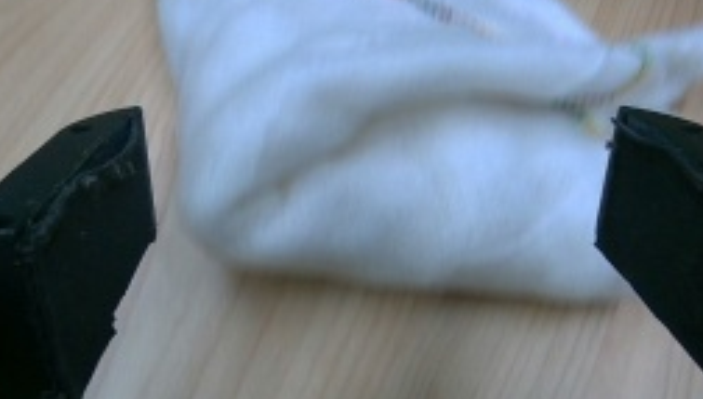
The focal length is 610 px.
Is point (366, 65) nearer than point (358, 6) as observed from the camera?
Yes

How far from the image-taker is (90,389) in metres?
0.150

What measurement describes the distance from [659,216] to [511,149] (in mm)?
65

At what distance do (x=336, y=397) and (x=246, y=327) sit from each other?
2.8cm

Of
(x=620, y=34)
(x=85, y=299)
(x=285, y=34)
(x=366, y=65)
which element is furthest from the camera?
(x=620, y=34)

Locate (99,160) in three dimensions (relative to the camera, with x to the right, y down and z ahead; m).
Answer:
(-0.036, -0.006, 0.085)

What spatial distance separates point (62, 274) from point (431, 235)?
93mm

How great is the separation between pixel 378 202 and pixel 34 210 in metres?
0.089

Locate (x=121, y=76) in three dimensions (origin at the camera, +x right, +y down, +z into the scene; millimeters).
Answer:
(-76, -41, 195)

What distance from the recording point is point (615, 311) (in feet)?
0.516

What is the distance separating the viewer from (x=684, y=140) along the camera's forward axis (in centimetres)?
8.9

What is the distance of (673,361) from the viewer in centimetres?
15.1

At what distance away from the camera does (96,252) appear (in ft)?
0.271

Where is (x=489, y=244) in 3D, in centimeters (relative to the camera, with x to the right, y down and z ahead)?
(3.3, 1.1, 14.9)

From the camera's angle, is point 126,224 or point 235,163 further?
point 235,163

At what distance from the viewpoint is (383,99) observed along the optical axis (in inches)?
5.77

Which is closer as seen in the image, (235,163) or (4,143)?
(235,163)

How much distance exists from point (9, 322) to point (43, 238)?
11 millimetres

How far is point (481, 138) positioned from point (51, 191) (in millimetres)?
106

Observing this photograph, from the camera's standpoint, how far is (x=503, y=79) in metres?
0.152

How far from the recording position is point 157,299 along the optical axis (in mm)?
160

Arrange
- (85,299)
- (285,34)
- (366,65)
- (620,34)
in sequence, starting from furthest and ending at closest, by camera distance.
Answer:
(620,34) → (285,34) → (366,65) → (85,299)

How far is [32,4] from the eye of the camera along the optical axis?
0.211 m
